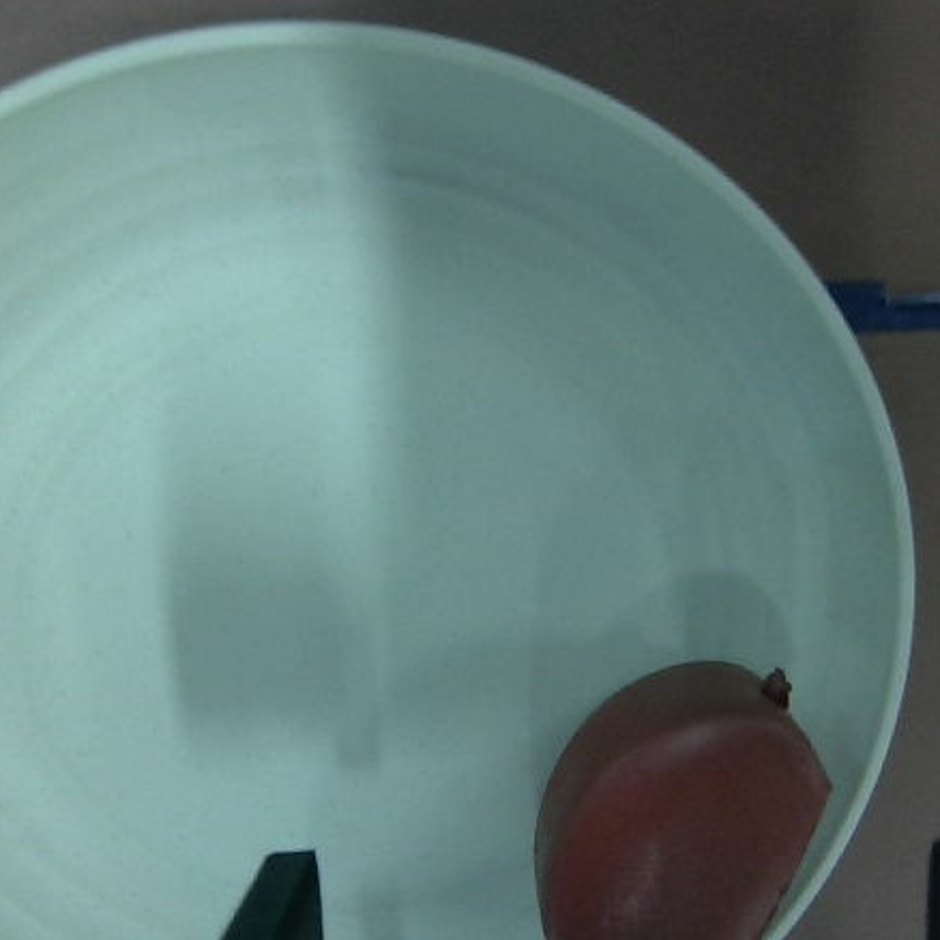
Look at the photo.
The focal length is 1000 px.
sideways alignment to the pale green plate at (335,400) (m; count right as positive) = -0.048
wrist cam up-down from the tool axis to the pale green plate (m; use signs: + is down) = -0.076
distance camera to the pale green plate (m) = 0.174
